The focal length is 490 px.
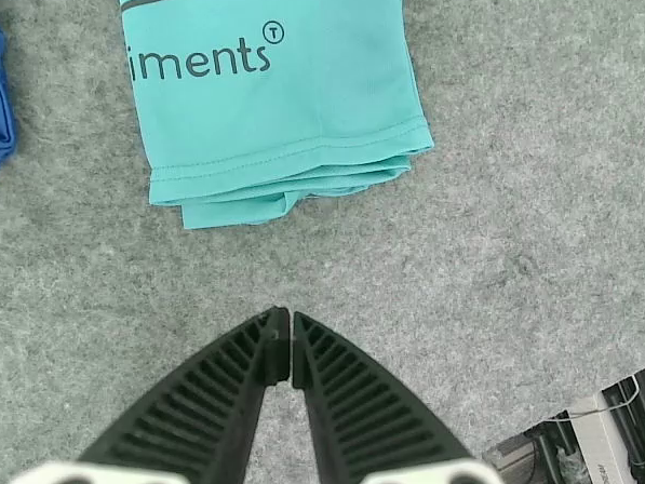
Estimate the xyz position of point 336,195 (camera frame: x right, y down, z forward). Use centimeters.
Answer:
(0.8, -2.7, 27.5)

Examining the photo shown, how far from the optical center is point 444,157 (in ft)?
0.982

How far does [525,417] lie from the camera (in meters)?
0.323

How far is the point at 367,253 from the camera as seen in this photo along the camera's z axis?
0.964 ft

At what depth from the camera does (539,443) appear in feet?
4.000

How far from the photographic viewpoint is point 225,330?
0.280m

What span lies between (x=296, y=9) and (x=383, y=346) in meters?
0.199

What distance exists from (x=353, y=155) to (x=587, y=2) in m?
0.196

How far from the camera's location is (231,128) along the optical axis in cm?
25.1

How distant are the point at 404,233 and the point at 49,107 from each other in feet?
0.680

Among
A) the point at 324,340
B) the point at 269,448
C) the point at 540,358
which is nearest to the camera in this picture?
the point at 324,340

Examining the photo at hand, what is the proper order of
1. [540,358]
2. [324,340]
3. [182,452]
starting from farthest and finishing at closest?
[540,358]
[324,340]
[182,452]

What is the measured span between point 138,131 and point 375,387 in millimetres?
216

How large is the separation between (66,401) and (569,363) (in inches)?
12.22

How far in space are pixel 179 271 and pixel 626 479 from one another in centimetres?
119.5

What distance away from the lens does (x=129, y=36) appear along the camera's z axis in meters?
0.244

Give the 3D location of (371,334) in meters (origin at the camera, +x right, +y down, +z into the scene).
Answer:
(0.030, 0.057, 0.298)

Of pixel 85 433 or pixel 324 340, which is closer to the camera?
pixel 324 340

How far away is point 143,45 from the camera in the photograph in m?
0.245

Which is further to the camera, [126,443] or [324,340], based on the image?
[324,340]

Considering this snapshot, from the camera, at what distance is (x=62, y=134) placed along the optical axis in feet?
0.843

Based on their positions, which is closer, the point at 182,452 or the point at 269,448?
the point at 182,452

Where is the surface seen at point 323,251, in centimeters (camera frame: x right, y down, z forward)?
(0.1, 0.5, 28.8)
